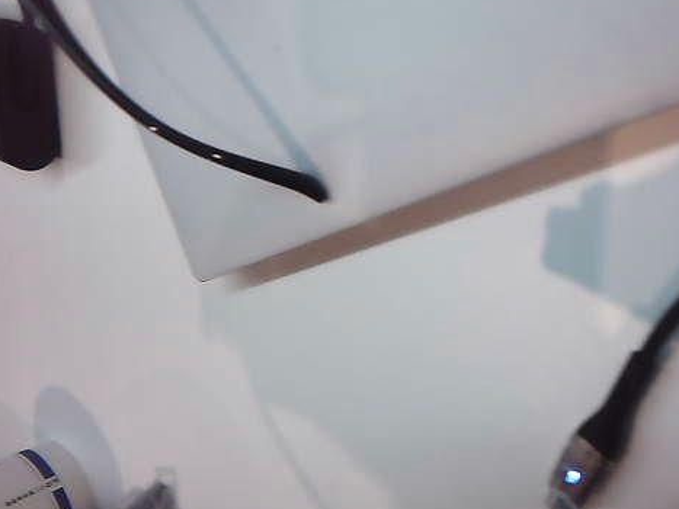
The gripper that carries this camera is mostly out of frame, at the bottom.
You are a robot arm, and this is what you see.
How far does the hand need to go straight ahead to be even with the charger plug near (580, 471)?
A. 23 millimeters
B. 72 millimeters
C. 40 millimeters
D. 13 millimeters
C
distance left right from fingers to the charger plug near (580, 471)?
A. right 45 millimeters
B. left 45 millimeters
A
